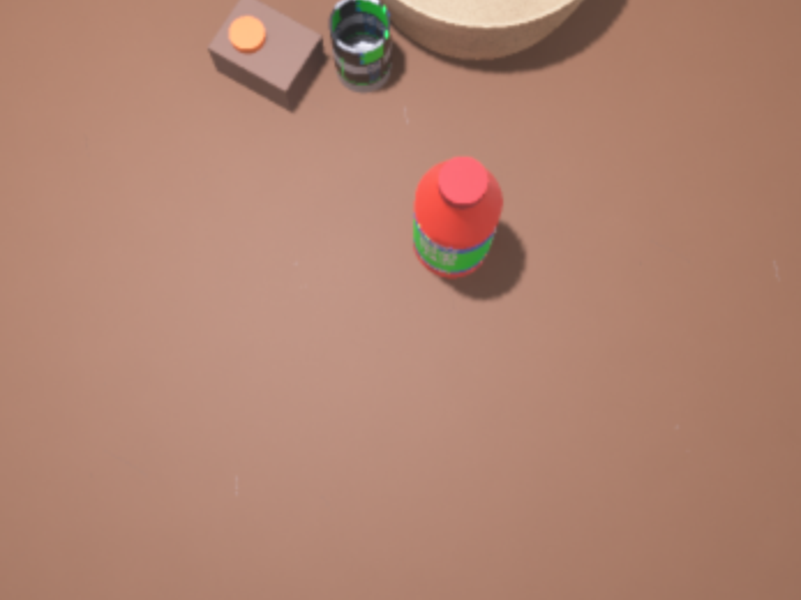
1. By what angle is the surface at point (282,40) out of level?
0 deg
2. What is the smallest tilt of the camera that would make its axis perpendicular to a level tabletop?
11 deg
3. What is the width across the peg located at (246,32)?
2.6 centimeters
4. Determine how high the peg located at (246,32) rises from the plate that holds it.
0.9 centimeters
